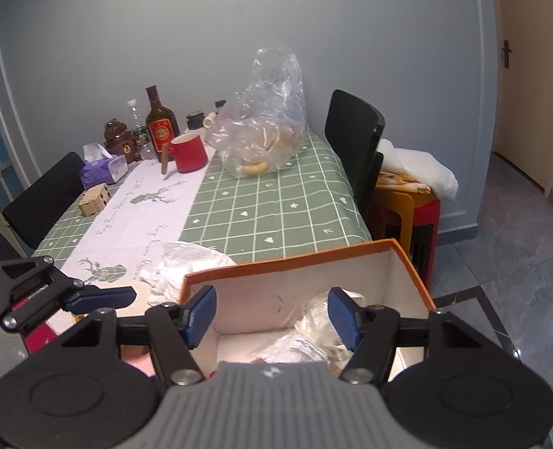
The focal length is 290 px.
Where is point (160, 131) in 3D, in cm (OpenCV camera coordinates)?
(-36.1, -29.0, 82.9)

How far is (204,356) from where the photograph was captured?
11.14 inches

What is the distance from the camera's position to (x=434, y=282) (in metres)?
1.212

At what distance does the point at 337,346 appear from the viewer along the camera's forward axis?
0.237m

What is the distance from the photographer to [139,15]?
736mm

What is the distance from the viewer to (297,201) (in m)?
0.565

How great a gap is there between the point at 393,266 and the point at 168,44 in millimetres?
976

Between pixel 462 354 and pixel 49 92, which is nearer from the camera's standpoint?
pixel 462 354

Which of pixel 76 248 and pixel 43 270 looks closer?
pixel 43 270

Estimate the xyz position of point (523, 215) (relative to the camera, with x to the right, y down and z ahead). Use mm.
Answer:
(1623, -59, 1410)

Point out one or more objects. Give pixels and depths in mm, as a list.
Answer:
- bottle [160,124]: 817 mm
- small wooden box [94,202]: 680 mm
- red mug [188,153]: 750 mm
- orange-rimmed white box [293,265]: 279 mm
- green checked tablecloth [278,198]: 586 mm
- tissue box [102,169]: 800 mm

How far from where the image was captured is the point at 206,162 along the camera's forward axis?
80.4cm

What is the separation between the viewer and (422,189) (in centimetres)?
80.3

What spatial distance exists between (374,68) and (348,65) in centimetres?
9.7

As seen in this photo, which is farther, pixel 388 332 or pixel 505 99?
pixel 505 99

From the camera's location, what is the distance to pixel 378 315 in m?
0.093

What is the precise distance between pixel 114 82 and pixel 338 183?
2.917 ft

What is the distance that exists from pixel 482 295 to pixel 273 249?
1170mm
